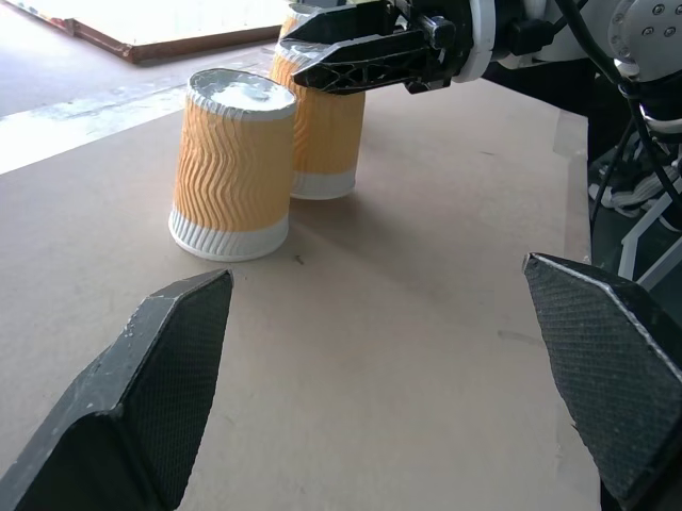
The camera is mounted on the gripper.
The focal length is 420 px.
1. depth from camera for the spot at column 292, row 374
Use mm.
About 191 mm from the camera.
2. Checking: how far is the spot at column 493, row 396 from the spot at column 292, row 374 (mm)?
That's roughly 101 mm.
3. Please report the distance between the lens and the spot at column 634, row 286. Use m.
Close to 0.069 m.
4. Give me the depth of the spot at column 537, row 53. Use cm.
27.9 cm from the camera.
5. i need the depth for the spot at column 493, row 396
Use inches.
That's 8.2 in.
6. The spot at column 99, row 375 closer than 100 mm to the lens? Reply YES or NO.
YES
